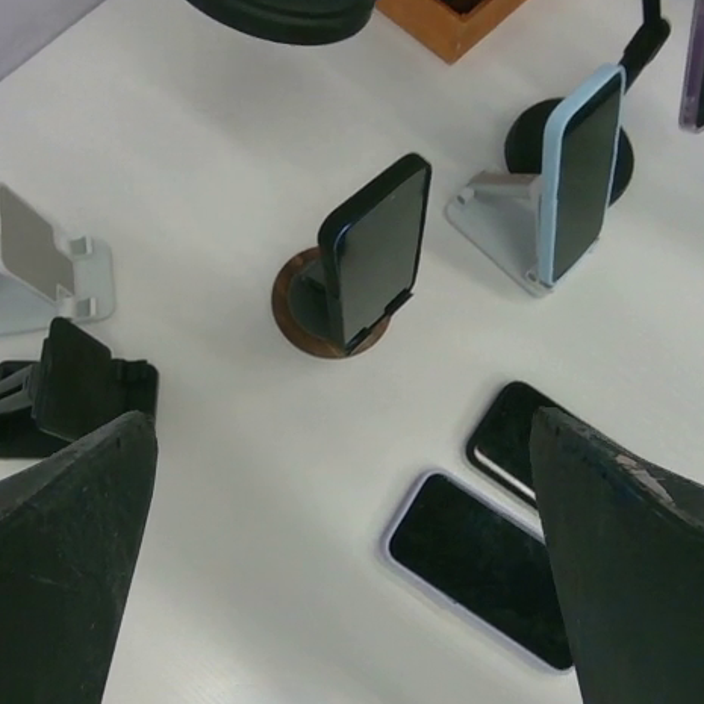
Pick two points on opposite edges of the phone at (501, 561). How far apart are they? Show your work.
Actual span ≈ 7.3 cm
Edges: (466, 616), (525, 526)
Span in the image = √((525 - 466)² + (616 - 526)²) = 108 px
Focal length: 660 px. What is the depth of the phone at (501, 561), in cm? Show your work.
Distance from the camera = focal length × actual span / span in the image = 660 × 7.3 / 108 = 44.6 cm
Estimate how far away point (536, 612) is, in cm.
43.7
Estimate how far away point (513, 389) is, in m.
0.489
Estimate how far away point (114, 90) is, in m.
0.556
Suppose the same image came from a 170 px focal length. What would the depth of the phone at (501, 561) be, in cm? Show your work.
Distance from the camera = focal length × actual span / span in the image = 170 × 7.3 / 108 = 11.5 cm
